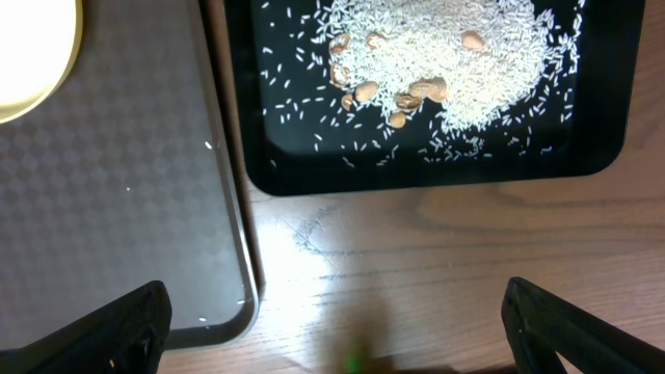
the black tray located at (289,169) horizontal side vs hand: left
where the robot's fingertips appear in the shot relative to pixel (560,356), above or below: above
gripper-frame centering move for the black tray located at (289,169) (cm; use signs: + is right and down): [-3.4, 3.4]
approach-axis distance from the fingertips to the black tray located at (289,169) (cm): 18.8
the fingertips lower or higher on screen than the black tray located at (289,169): lower
